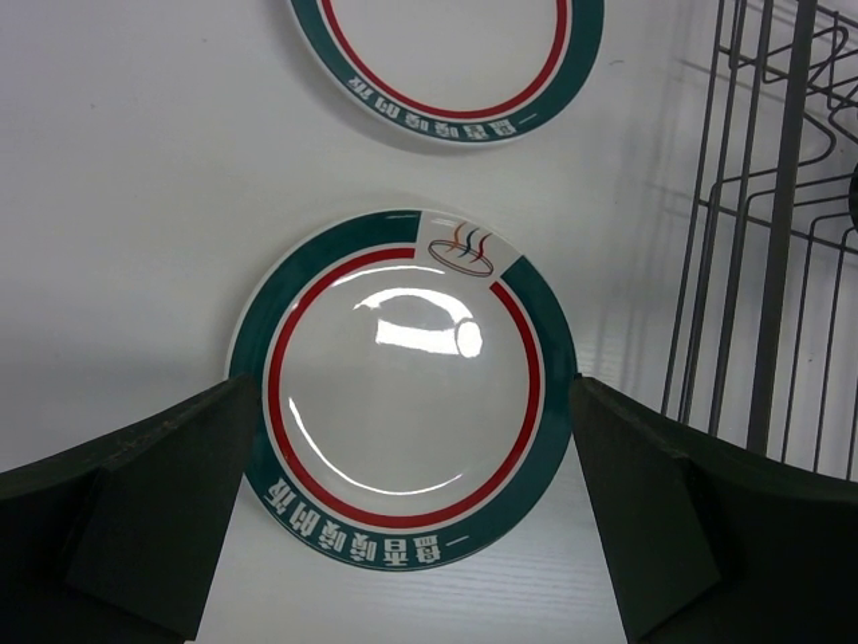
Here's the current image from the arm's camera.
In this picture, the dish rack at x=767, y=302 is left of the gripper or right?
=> Right.
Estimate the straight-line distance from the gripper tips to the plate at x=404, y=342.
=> 157 mm.
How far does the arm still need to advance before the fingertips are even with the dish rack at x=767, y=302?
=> 91 mm.
